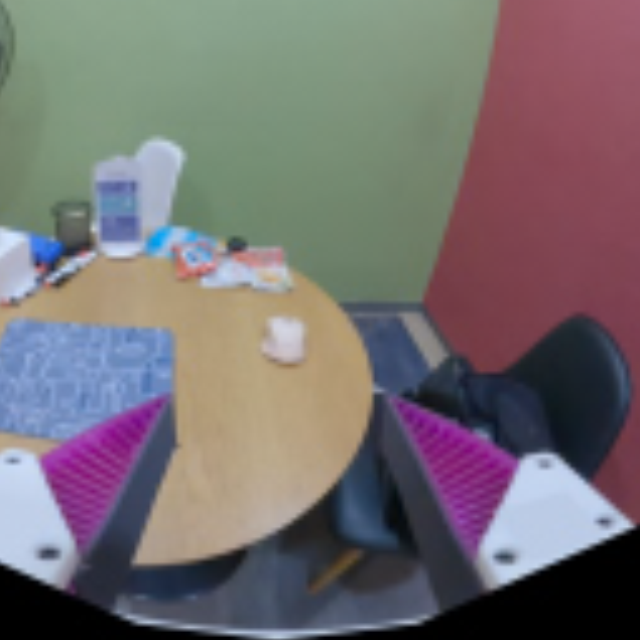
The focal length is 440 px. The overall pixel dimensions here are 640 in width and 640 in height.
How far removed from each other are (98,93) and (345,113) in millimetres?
950

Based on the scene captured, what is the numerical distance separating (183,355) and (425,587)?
101.0cm

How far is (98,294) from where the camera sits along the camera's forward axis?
75.7 cm

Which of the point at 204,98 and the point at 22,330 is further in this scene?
the point at 204,98

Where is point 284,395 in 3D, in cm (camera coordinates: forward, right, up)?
(66.2, -5.1, -11.6)

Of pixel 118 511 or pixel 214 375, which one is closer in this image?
pixel 118 511

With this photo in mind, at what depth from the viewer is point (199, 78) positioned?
1.357m

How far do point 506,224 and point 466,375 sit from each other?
0.998 meters

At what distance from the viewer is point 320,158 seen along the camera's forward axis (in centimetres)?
166.9

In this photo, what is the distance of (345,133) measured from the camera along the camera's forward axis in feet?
5.344

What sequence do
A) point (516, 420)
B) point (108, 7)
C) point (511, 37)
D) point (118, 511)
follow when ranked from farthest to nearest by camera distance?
point (511, 37) > point (108, 7) > point (516, 420) > point (118, 511)

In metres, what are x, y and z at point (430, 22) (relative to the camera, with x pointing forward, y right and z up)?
(1.411, 0.473, 1.137)

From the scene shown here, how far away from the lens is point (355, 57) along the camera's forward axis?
4.742 feet

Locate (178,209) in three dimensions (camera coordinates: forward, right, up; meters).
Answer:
(1.651, -0.559, 0.431)

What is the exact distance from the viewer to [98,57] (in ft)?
3.948

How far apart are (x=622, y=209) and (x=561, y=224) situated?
11.04 inches

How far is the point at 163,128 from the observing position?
1.437 m

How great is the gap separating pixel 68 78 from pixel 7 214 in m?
0.640

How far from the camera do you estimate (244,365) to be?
27.48 inches

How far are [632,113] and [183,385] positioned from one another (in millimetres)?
1370

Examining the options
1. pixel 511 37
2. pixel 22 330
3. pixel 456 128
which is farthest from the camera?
pixel 456 128

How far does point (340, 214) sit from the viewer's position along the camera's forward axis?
6.062 ft

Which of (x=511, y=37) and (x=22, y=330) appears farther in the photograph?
(x=511, y=37)
